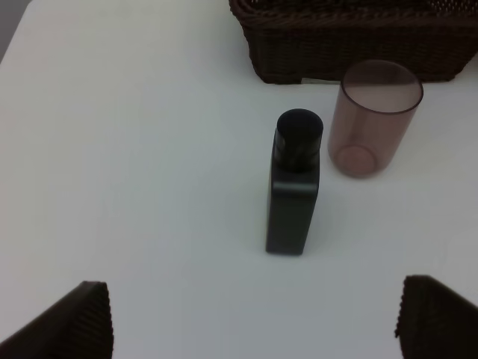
**Question:** The dark brown basket at (299, 39), relative to the gripper: left side or right side?
**Answer:** I'm going with right.

**Question:** Tell me the along-axis distance from the gripper's tips to the mauve cup at (381, 93). (Unit: centimetres)
**Answer:** Around 29.5 centimetres forward.

**Question:** The dark pump bottle at (296, 156) — depth in centimetres?
**Answer:** Close to 30.3 centimetres.

**Question:** Seen from my wrist camera, is the dark brown basket at (299, 39) above or below my line, and how far in centimetres?
**Answer:** Looks like 2.9 centimetres up.

**Question:** Tell me the along-axis distance from the gripper's tips to the dark brown basket at (299, 39). (Unit: centimetres)
**Answer:** 36.2 centimetres forward.

**Question:** Follow the gripper's pointing line: does it get within 2 centimetres of the dark pump bottle at (296, 156)? (yes/no)
**Answer:** no

**Question:** Sideways move to line up with the mauve cup at (381, 93), please. (Unit: centimetres)
**Answer:** Looks like 12.0 centimetres to the right.

